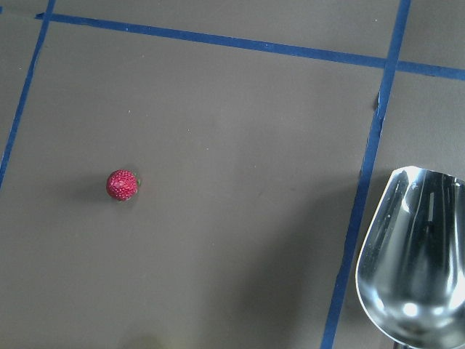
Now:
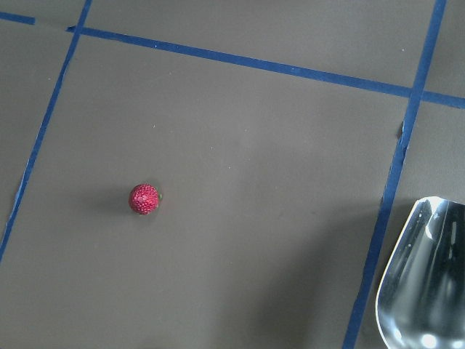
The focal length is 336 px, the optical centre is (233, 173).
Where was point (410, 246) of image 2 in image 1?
[389, 216]
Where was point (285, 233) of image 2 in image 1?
[265, 211]
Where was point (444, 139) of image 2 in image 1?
[420, 108]
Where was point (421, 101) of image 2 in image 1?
[396, 71]
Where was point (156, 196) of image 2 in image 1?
[134, 182]
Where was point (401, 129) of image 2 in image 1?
[377, 100]
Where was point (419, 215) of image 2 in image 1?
[397, 186]
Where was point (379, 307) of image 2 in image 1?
[360, 278]
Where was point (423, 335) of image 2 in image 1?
[405, 304]
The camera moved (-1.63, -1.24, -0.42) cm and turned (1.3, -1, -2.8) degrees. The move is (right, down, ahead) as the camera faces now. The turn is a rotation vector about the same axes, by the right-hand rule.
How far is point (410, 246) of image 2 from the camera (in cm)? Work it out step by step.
Match in image 1: (389, 216)
Lens distortion: small
Corrected for the turn = (389, 216) rotated by (-1.3, 1, 2.8) degrees = (394, 232)
Parallax in x = 394 - 410 = -16 px
Pixels from centre = 394 - 233 = 161 px
Depth = (focal length × move right - pixels from centre × move ahead) / parallax = (336 × (-1.63) - 161 × (-0.42)) / (-16) = (-547.68 - (-67.62)) / (-16) = -480.06 / (-16) = 30.0 cm
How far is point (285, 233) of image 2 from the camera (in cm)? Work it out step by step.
Match in image 1: (265, 211)
Lens distortion: small
Corrected for the turn = (265, 211) rotated by (-1.3, 1, 2.8) degrees = (269, 220)
Parallax in x = 269 - 285 = -16 px
Pixels from centre = 269 - 233 = 36 px
Depth = (focal length × move right - pixels from centre × move ahead) / parallax = (336 × (-1.63) - 36 × (-0.42)) / (-16) = (-547.68 - (-15.12)) / (-16) = -532.56 / (-16) = 33.3 cm
